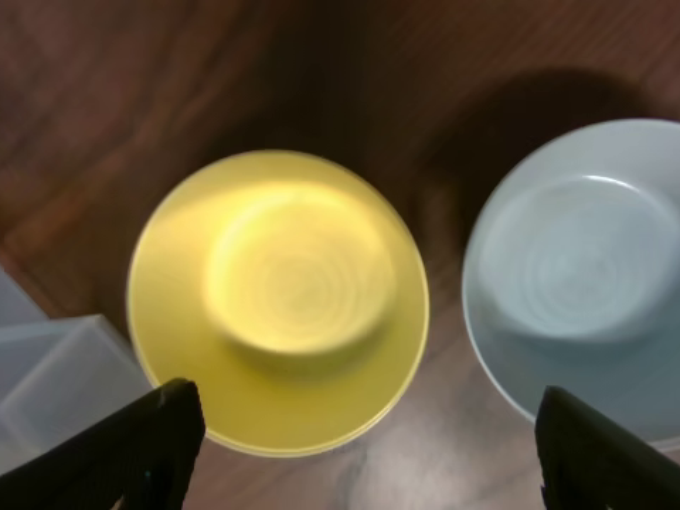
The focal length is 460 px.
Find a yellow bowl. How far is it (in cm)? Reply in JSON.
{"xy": [279, 299], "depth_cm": 21.7}
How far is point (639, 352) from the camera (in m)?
0.201
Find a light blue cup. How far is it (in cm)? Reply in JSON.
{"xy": [639, 285], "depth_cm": 20.2}
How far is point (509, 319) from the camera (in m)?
0.208
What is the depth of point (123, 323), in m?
0.227
